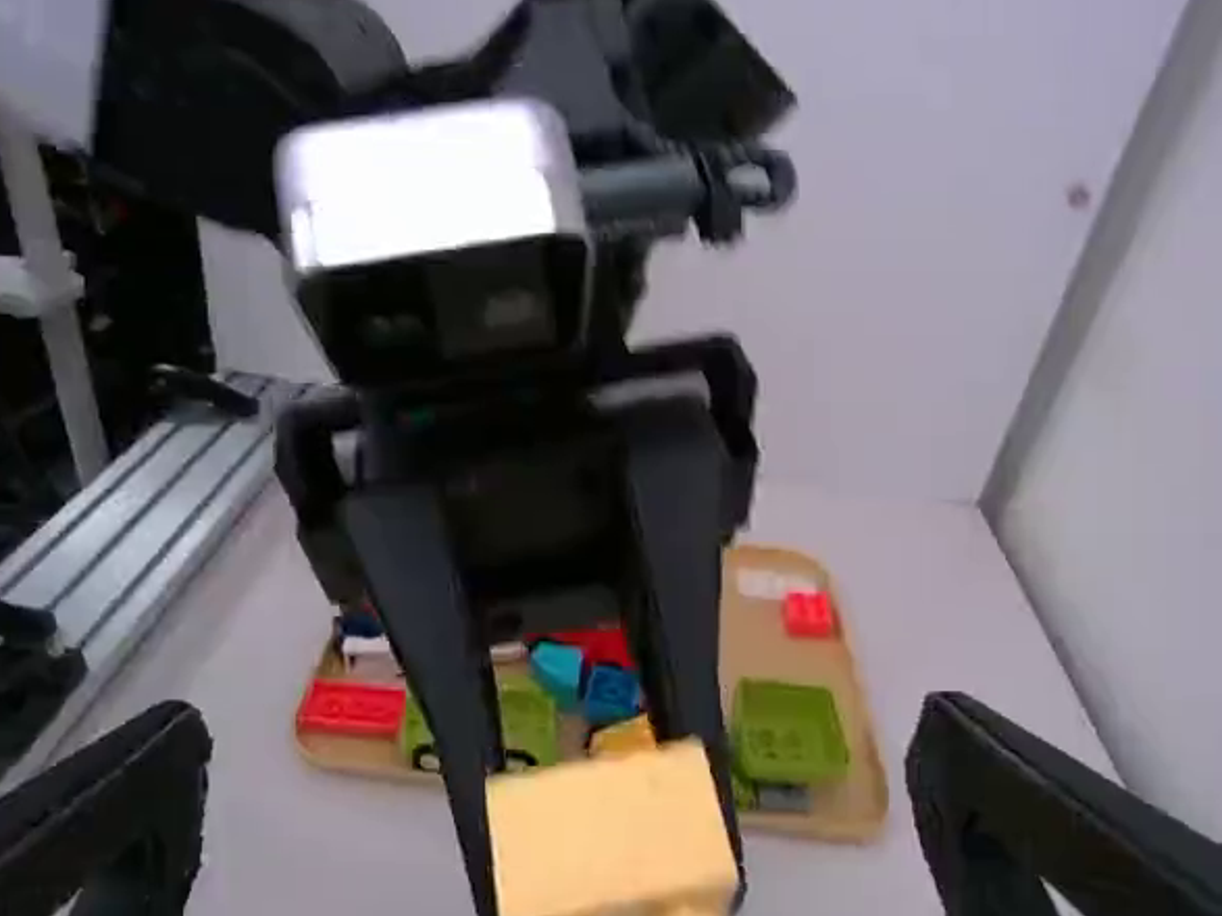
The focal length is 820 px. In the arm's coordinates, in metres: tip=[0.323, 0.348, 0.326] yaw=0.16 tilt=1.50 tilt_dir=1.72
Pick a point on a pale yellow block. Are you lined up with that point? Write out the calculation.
Pale yellow block: pixel (619, 837)
Where the gripper would land, going straight down: (545, 879)
Error right in the picture ≈ 0.010 m
Error up in the picture ≈ 0.005 m
Picture right, in the arm's axes = (cos(yaw), sin(yaw)) = (cos(0.16), sin(0.16)) = (0.987, 0.159)
Picture up, in the arm's axes = (-sin(yaw), cos(yaw)) = (-0.159, 0.987)
Move = error right × picture right + error up × picture up = 0.010 × (0.987, 0.159) + 0.005 × (-0.159, 0.987) = (0.009, 0.007) m
Goal = tip + move = (0.323, 0.348) + (0.009, 0.007) = (0.332, 0.355) m
Length of the move = √(0.009² + 0.007²) = 0.011 m
Lined up (within 0.02 m)? 0.011 < 0.02, so yes
